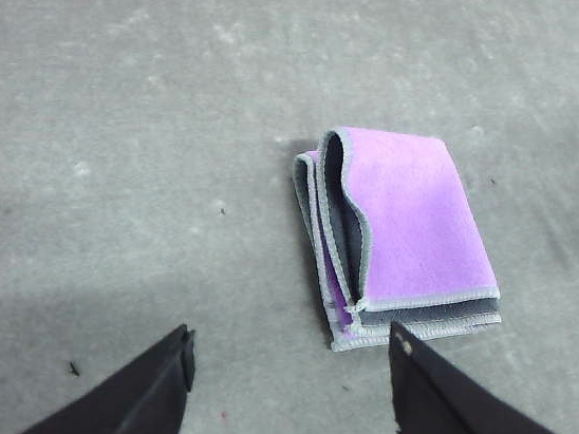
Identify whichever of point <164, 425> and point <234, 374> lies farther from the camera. Point <234, 374>.
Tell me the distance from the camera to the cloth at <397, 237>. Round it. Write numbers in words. Twenty-eight centimetres.
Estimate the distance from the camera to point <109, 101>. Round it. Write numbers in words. Thirty centimetres.
